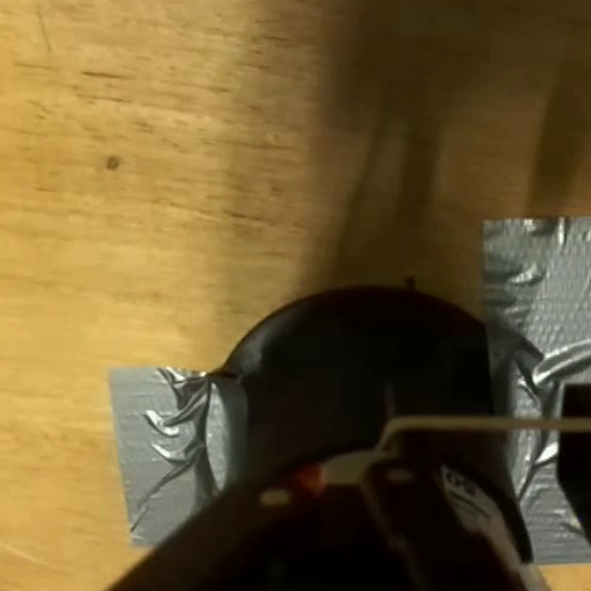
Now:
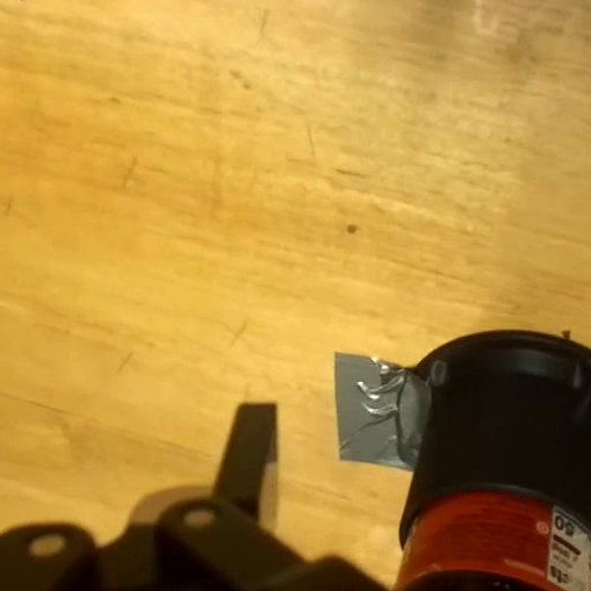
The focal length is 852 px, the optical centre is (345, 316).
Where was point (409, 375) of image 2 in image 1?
[214, 383]
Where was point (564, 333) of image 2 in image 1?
[407, 282]
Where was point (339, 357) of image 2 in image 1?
[116, 374]
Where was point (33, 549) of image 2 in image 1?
on the gripper
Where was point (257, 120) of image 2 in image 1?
out of view
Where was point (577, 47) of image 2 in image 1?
out of view
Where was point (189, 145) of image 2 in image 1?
out of view
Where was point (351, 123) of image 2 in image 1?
out of view
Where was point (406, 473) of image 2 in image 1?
hidden
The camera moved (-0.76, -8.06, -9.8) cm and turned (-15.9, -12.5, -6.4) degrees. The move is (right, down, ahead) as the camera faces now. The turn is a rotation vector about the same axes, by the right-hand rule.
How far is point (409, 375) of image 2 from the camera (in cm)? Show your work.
In image 1: (214, 383)
Lens distortion: small
Corrected for the turn = (214, 383) rotated by (15.9, 12.5, 6.4) degrees = (408, 139)
Parallax in y = 139 - 375 = -236 px
Pixels from centre = 139 - 316 = -177 px
Depth = (focal length * move down - pixels from centre * move ahead) / parallax = (852 * (-8.06) - (-177) * (-9.8)) / (-236) = (-6867.12 - 1734.6) / (-236) = -8601.72 / (-236) = 36.4 cm
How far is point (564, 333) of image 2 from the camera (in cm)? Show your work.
In image 1: (407, 282)
Lens distortion: small
Corrected for the turn = (407, 282) rotated by (15.9, 12.5, 6.4) degrees = (627, 48)
Parallax in y = 48 - 333 = -285 px
Pixels from centre = 48 - 316 = -268 px
Depth = (focal length * move down - pixels from centre * move ahead) / parallax = (852 * (-8.06) - (-268) * (-9.8)) / (-285) = (-6867.12 - 2626.4) / (-285) = -9493.52 / (-285) = 33.3 cm
